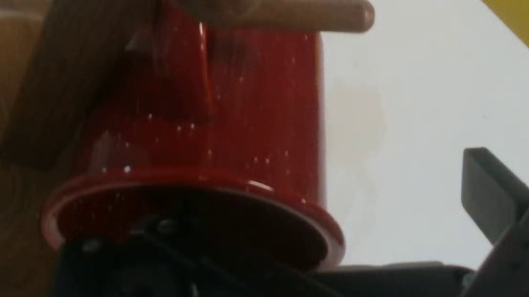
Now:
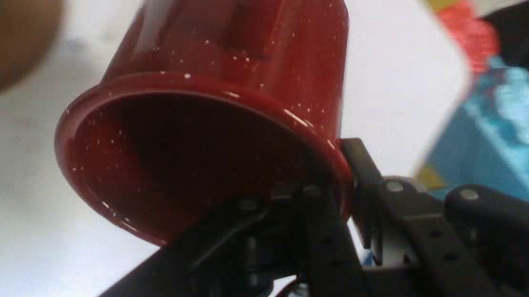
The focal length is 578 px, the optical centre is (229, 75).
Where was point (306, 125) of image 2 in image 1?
moved
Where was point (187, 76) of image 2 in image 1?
moved
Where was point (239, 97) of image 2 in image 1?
moved
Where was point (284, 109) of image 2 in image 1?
moved
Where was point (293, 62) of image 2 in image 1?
moved
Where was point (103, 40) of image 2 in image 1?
hidden
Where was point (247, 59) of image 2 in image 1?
moved
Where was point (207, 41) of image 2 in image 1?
moved
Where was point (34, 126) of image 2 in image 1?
out of view
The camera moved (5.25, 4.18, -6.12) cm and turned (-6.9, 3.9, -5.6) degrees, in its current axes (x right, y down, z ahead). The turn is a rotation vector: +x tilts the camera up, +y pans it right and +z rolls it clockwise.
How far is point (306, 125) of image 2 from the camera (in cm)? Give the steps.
Match in image 1: it moved, so can't triangulate
Depth by eye ≈ 14.6 cm
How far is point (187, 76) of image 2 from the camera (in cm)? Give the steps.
Match in image 1: it moved, so can't triangulate
Depth by eye ≈ 14.3 cm
